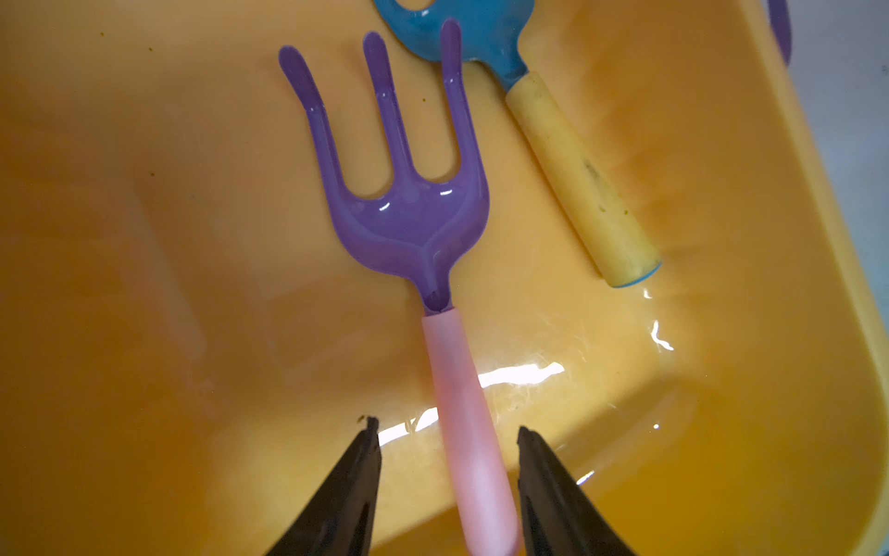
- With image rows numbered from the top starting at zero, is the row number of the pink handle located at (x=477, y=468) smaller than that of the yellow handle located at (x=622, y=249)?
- no
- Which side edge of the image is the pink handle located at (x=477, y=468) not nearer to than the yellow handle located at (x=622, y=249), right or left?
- right
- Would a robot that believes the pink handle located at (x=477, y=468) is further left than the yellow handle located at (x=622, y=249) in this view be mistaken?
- no
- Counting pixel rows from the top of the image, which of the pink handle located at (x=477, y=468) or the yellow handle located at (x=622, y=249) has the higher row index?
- the pink handle
